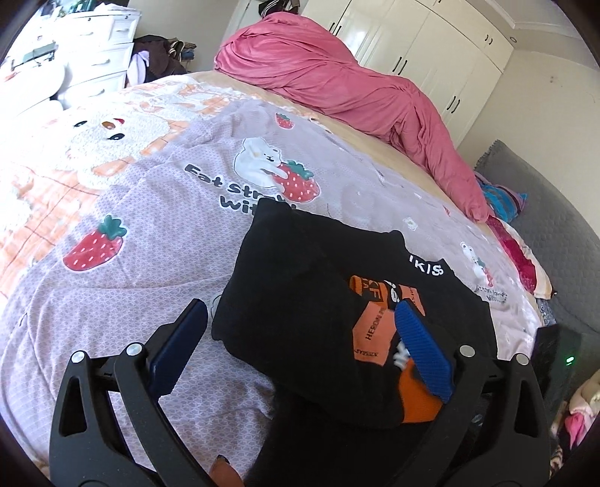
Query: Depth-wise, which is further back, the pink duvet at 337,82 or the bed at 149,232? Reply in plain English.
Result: The pink duvet is more distant.
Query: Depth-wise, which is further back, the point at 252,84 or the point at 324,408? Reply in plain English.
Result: The point at 252,84 is more distant.
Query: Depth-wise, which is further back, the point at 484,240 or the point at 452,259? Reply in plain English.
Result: The point at 484,240 is more distant.
